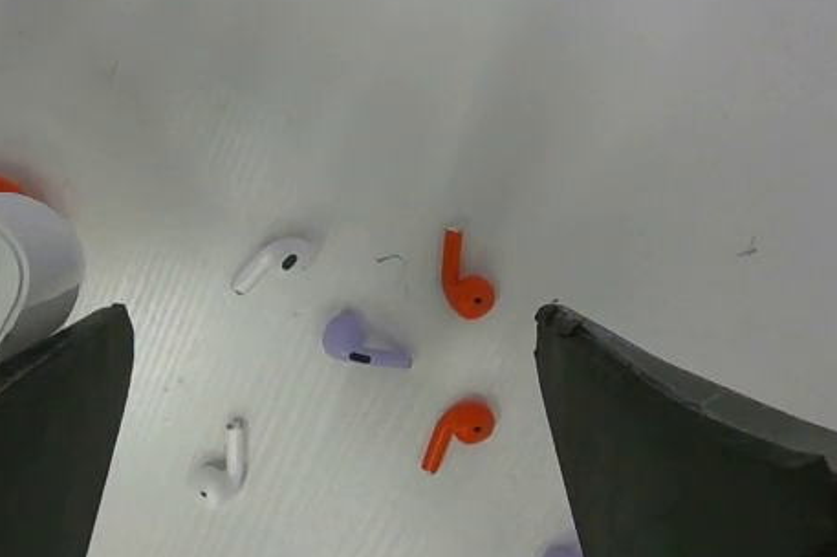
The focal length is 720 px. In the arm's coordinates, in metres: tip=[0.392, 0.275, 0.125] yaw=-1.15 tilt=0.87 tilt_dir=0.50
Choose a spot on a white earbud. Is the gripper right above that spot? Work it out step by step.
White earbud: at (217, 479)
Spot straight below the gripper: (361, 277)
Error right in the picture ≈ -0.053 m
Error up in the picture ≈ -0.075 m
Picture right, in the arm's axes = (cos(yaw), sin(yaw)) = (cos(-1.15), sin(-1.15)) = (0.408, -0.913)
Picture up, in the arm's axes = (-sin(yaw), cos(yaw)) = (0.913, 0.408)
Move = error right × picture right + error up × picture up = -0.053 × (0.408, -0.913) + (-0.075) × (0.913, 0.408) = (-0.090, 0.018) m
Target = tip + move = (0.392, 0.275) + (-0.090, 0.018) = (0.302, 0.293) m
Distance to move = √((-0.090)² + 0.018²) = 0.092 m
Lined up (within 0.02 m)? 0.092 ≥ 0.02, so no
